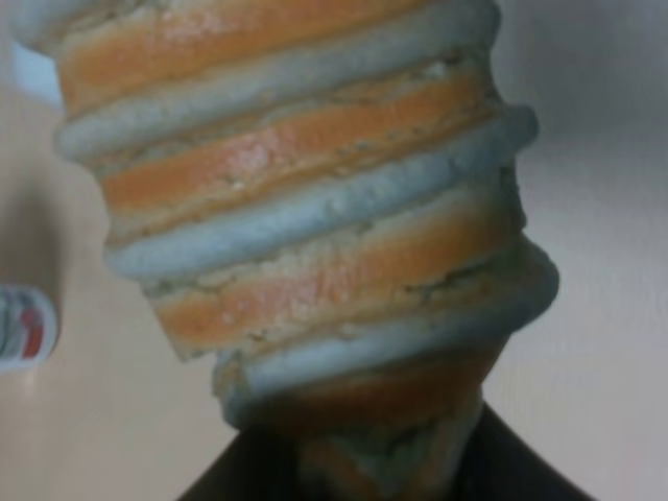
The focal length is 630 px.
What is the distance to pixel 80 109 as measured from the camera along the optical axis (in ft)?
0.286

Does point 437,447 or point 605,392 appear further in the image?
point 605,392

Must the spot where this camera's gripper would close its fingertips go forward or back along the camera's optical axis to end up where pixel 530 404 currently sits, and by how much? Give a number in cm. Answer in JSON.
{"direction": "forward", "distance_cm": 18.7}

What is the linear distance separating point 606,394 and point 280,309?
263 mm

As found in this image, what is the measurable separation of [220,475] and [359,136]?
4.9cm

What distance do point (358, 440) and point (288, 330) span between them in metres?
0.018

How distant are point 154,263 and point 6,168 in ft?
1.469

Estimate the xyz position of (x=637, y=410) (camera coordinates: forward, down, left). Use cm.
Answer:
(29.9, 7.3, -13.9)

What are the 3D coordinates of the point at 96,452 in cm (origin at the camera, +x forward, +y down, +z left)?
(39.9, 12.4, 15.2)

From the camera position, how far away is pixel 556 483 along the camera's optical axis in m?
0.081

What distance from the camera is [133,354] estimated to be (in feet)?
1.308

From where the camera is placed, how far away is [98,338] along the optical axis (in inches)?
16.19

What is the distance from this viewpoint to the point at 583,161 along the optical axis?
1.042ft

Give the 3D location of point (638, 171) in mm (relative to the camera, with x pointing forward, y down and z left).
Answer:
(309, -40, -145)

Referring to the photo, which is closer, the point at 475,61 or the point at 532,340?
the point at 475,61

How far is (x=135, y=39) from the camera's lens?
3.23 inches

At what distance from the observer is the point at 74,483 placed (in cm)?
40.1

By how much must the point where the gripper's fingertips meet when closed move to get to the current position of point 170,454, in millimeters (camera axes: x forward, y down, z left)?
(253, 88, 103)

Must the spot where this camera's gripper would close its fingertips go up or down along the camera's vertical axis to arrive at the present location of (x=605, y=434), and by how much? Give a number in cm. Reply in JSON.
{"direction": "down", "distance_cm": 5.5}

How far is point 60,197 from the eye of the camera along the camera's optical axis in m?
0.445

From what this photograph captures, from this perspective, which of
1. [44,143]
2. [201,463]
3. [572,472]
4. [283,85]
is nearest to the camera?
[283,85]

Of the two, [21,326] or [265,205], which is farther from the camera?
[21,326]

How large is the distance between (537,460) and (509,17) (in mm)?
298

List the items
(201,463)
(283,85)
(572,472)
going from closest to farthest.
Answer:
(283,85) < (572,472) < (201,463)

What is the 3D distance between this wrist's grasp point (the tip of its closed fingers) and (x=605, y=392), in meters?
0.220

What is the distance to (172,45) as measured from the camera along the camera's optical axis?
0.265ft
